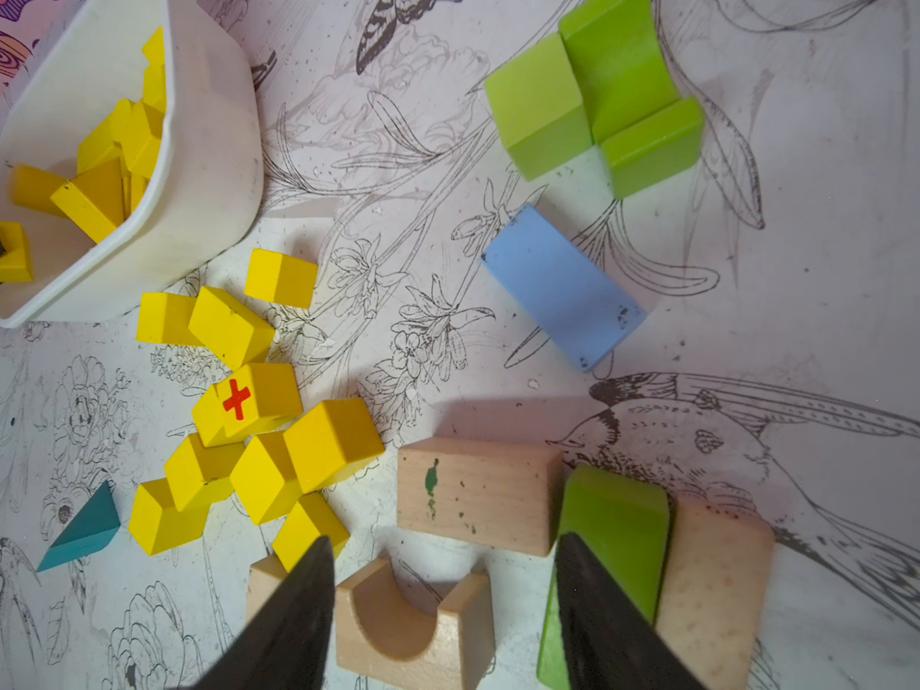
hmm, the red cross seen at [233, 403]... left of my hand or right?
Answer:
left
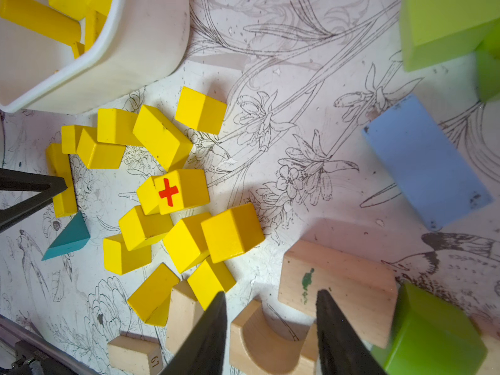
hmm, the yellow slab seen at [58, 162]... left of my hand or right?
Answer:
left
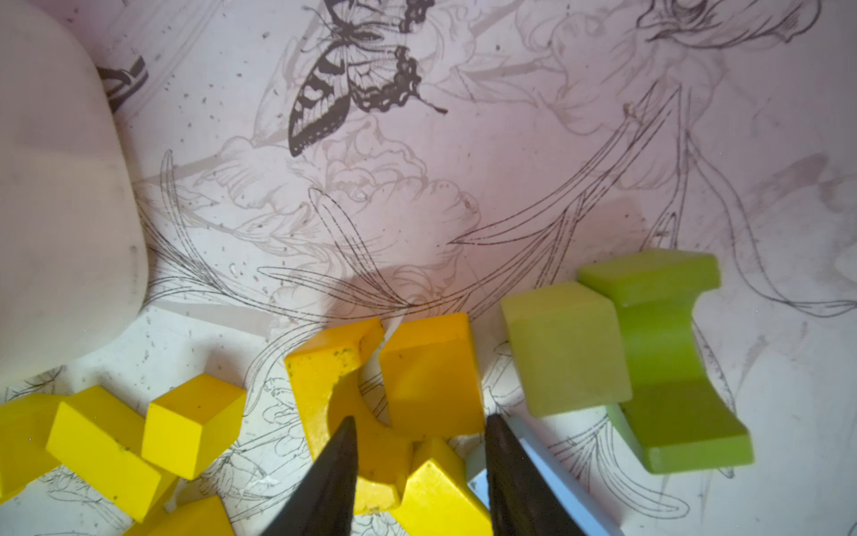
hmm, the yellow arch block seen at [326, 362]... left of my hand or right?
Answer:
left
